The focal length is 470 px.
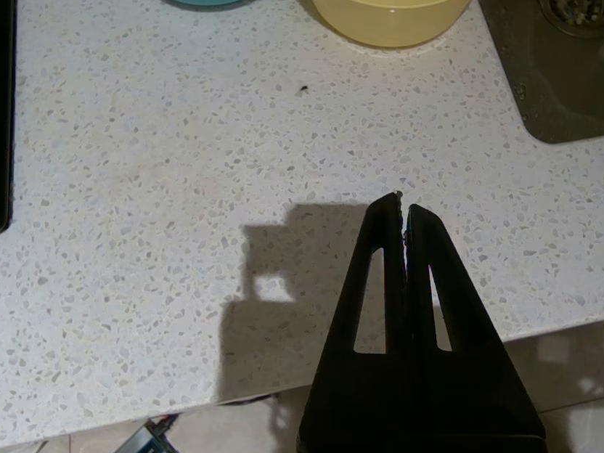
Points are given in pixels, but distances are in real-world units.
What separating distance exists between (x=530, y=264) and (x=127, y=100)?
242 mm

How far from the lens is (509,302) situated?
228 mm

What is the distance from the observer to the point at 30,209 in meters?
0.263

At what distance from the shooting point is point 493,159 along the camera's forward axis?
25.4 cm

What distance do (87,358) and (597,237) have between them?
0.873ft

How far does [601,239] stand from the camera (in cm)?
23.4

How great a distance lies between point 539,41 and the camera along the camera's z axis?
0.922 ft

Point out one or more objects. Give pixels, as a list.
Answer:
- yellow bowl (392,1)

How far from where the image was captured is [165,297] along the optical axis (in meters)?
0.244

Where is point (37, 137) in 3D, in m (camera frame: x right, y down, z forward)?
(-0.145, -0.049, 0.277)

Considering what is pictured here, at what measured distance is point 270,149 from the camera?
26.7cm

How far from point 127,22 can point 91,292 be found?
0.546 feet

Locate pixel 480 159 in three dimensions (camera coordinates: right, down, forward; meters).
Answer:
(0.100, -0.038, 0.255)

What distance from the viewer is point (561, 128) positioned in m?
0.257

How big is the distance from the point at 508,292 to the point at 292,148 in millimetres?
139
